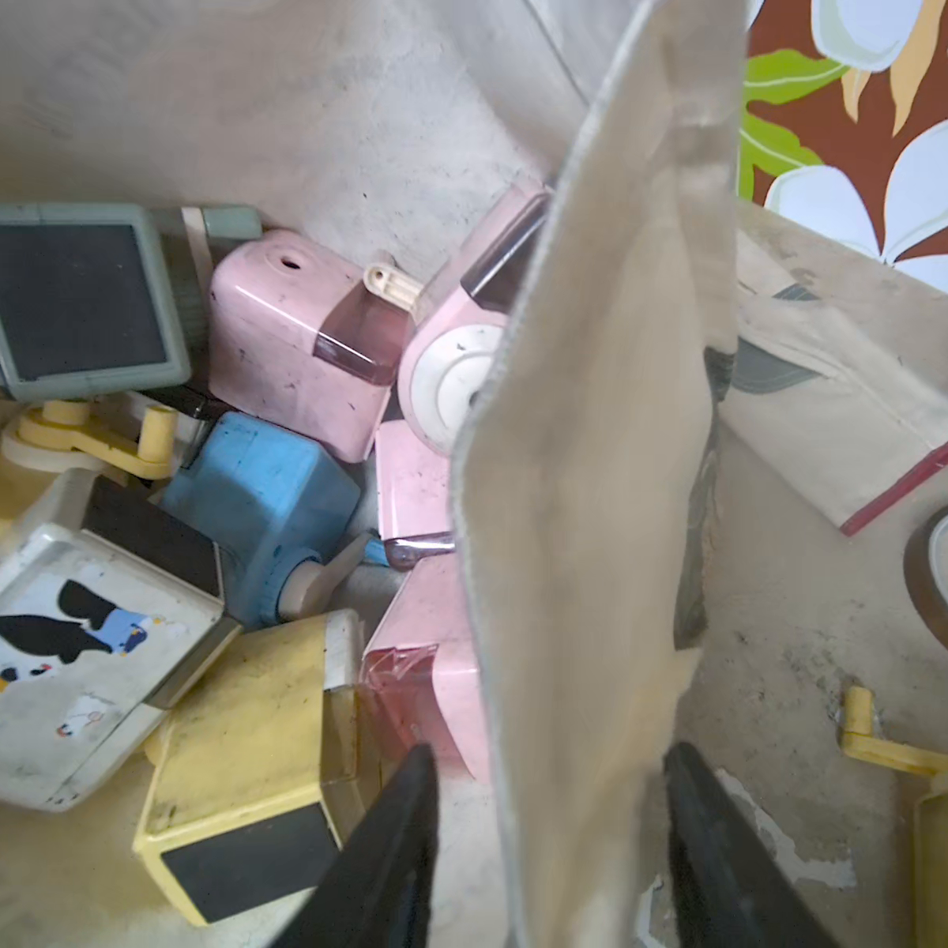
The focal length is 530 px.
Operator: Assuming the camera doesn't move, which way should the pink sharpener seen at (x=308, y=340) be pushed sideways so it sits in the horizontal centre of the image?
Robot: right
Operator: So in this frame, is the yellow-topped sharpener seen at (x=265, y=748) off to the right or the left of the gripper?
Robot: left
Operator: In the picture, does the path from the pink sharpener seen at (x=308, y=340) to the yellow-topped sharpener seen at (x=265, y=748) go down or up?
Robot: down
